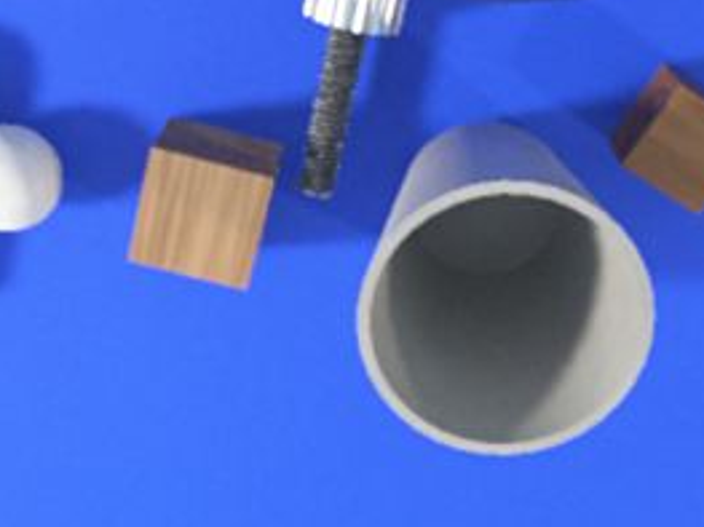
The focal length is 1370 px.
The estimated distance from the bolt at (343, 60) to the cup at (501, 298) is 3.4 in.
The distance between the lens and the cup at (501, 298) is 16.5 in.
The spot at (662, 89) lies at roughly 15.7 in from the camera.
